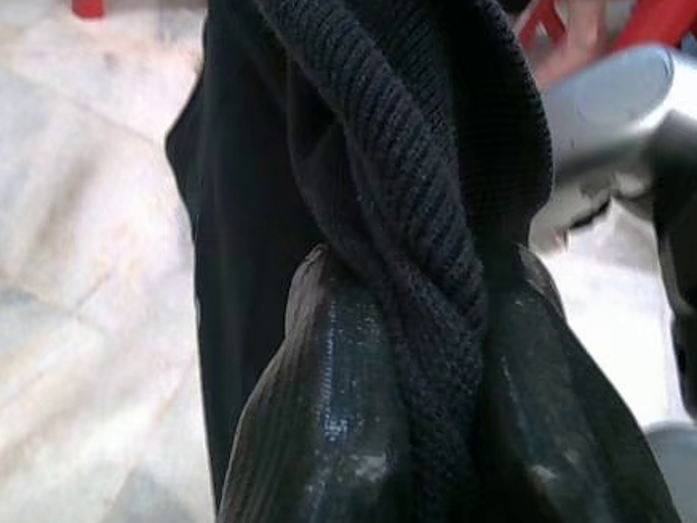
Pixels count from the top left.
Estimate the true distance between point (489, 355) and point (694, 103). (Unit: cm) Round it. Number only. 33
Which is closer to where the photo was taken from, point (694, 103) or point (326, 299)? point (326, 299)
Depth reading at point (27, 143)? (Unit: cm) Round it. Number only. 107
Estimate the real-world distance between point (27, 143) and point (326, 299). (Unit: cm) Round it. Number only. 115
Tell me how far into the scene point (489, 355) sits, measured from the camera. (Unit: cm) Round it. Number only. 6
